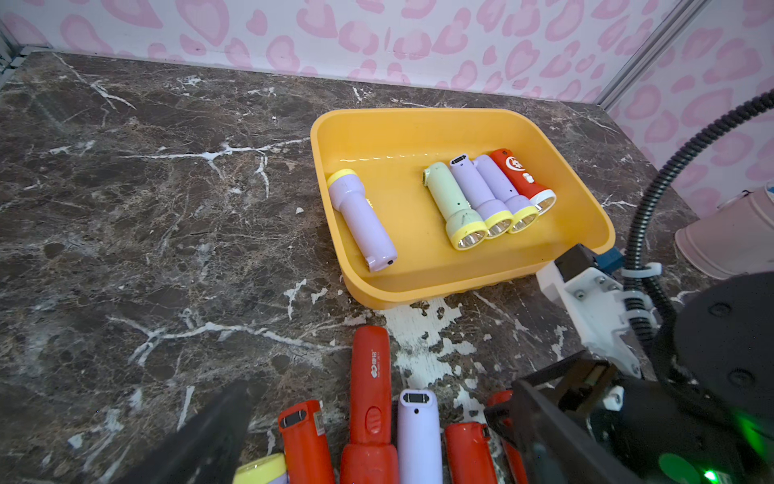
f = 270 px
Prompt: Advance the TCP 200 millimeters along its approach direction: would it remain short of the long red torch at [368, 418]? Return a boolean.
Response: False

